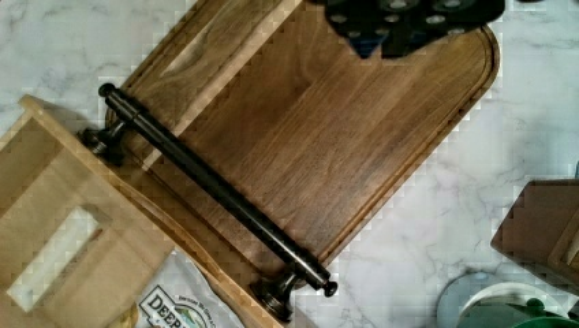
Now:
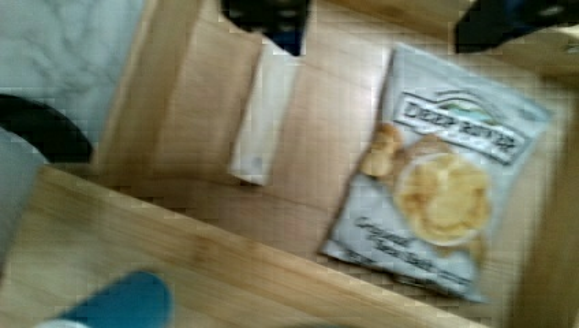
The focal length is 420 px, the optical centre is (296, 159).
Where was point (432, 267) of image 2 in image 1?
out of view
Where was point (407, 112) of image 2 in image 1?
[151, 303]
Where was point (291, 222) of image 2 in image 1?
out of view
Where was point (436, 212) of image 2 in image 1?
out of view
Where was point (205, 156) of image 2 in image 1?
[12, 266]
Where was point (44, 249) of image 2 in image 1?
out of view
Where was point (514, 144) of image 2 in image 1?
out of view
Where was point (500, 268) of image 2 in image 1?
out of view
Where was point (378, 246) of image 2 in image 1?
out of view
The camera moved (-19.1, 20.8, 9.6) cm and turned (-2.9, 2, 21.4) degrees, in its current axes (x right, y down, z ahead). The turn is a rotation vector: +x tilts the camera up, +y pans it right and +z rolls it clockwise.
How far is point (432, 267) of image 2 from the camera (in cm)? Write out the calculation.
Match in image 1: out of view, so can't triangulate
Estimated depth ≈ 31.9 cm
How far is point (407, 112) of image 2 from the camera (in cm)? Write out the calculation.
Match in image 1: (151, 303)
Lens distortion: small
Without the rotation = (151, 303) rotated by (2.9, -2, -21.4) degrees = (196, 326)
Parallax in y = 326 - 112 = 214 px
Pixels from centre = 326 - 159 = 167 px
Depth = (focal length * move down - pixels from centre * move ahead) / parallax = (420 * 20.8 - 167 * 9.6) / 214 = (8736 - 1603.2) / 214 = 7132.8 / 214 = 33.3 cm
